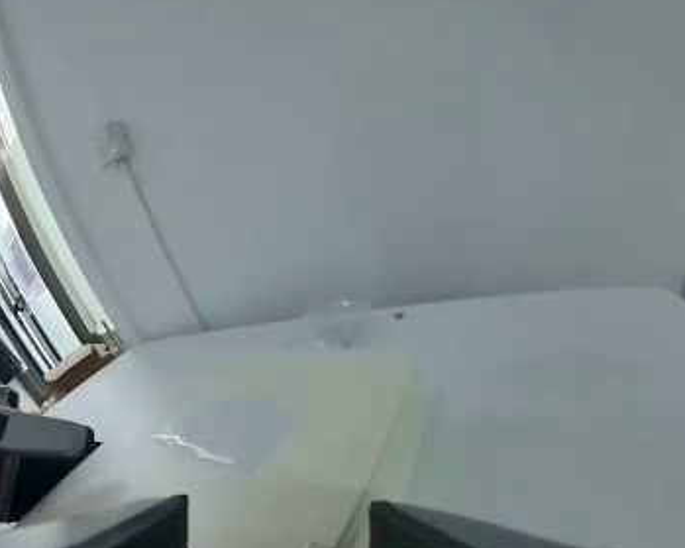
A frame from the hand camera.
what is distance of the spot at (483, 146) to the camera
Measure in centimetres. Reply in plain English. Looks like 43 cm.
what is distance of the spot at (499, 368) to the camera
Measure in centimetres. Reply in plain English. Looks like 26 cm.
what is distance of the spot at (448, 340) to the camera
Measure in centimetres. Reply in plain English. Looks like 33 cm.
